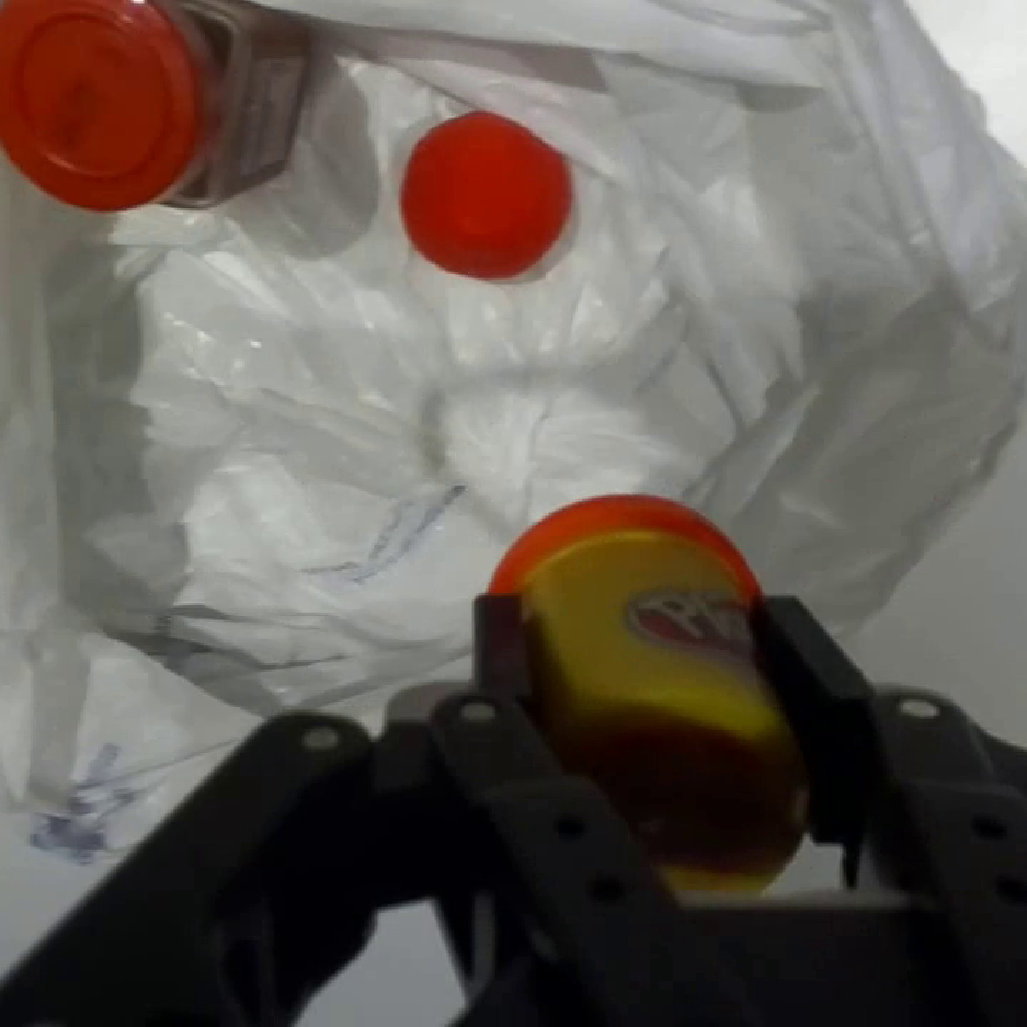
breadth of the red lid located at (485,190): 0.043 m.
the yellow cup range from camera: 0.161 m.
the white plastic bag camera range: 0.335 m.
